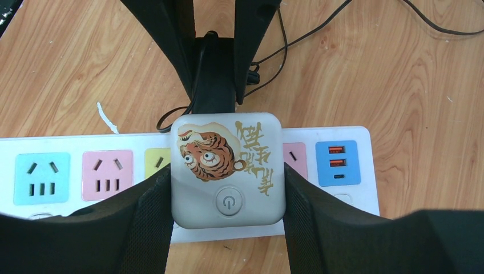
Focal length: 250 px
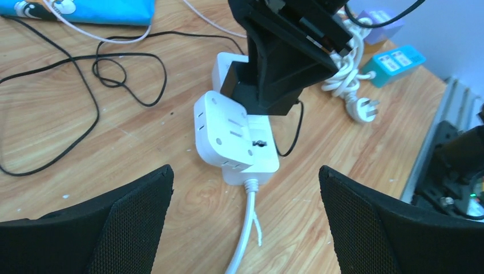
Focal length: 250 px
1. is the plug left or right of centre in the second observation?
Right
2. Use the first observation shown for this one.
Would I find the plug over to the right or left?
Left
